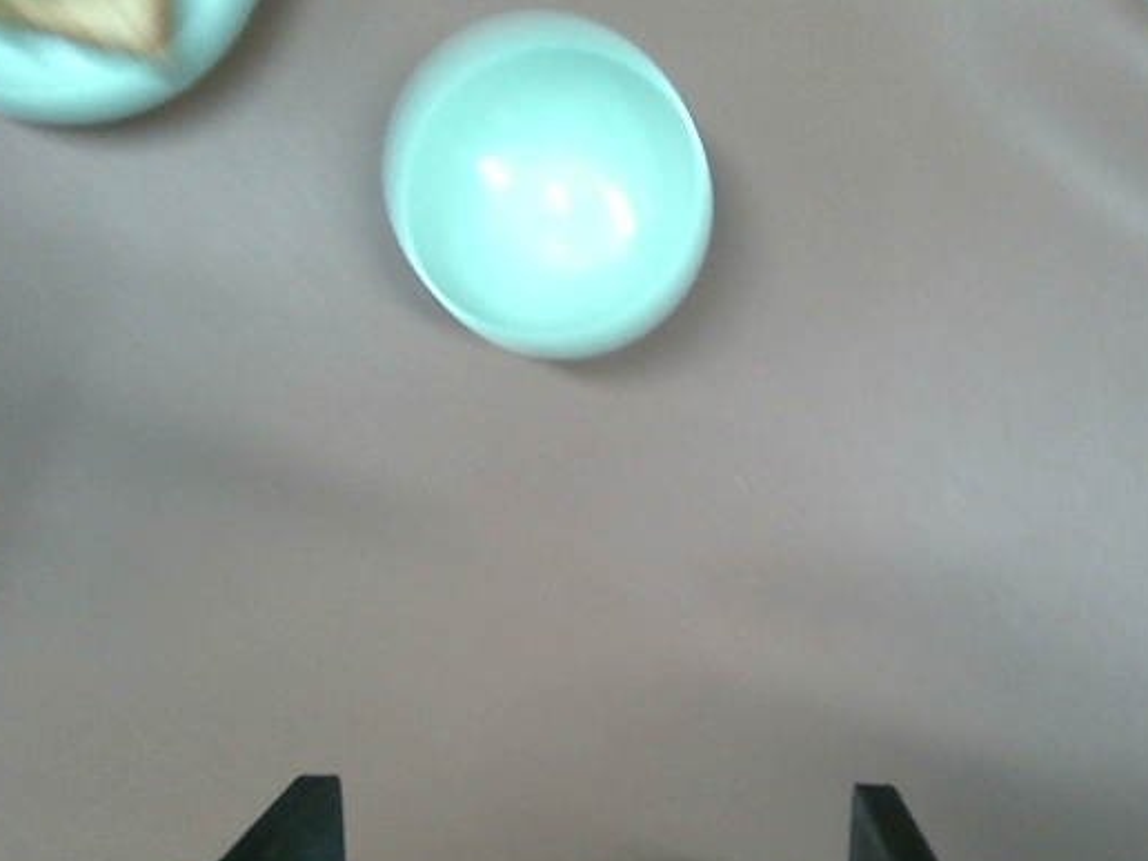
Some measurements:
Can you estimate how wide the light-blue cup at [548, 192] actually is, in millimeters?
139 millimeters
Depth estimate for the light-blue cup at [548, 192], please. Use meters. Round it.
0.41 meters
